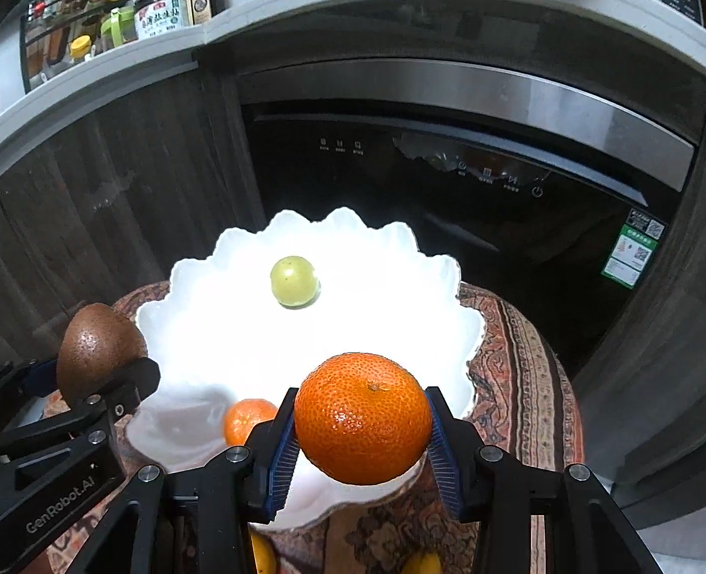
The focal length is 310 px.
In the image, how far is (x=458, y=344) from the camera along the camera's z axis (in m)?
0.207

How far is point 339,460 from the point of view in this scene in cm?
8.1

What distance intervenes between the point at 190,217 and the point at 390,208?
346mm

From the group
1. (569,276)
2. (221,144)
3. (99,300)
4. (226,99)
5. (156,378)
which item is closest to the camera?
(156,378)

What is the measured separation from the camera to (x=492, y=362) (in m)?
0.247

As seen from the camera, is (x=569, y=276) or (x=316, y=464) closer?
(x=316, y=464)

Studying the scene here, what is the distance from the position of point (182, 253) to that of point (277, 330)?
32.8 cm

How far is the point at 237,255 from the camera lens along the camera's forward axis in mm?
309

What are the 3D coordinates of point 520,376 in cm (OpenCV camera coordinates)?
(14.5, 7.5, 23.4)

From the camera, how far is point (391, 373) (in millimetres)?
97

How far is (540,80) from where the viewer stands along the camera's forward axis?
0.191 m

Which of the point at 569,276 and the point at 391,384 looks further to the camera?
the point at 569,276

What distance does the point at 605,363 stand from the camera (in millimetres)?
308

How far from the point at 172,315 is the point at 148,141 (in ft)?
1.004

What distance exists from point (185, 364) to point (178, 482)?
0.705 ft

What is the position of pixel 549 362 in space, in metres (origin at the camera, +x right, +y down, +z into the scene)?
(0.181, 0.067, 0.240)

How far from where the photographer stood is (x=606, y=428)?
1.174 feet

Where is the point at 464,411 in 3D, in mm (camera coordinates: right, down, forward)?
(62, 68, 154)

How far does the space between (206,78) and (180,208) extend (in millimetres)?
231

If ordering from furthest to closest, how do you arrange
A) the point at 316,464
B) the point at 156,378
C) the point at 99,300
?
the point at 99,300
the point at 156,378
the point at 316,464

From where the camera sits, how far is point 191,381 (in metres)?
0.240

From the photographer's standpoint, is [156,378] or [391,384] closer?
[391,384]

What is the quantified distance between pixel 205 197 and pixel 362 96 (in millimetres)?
335
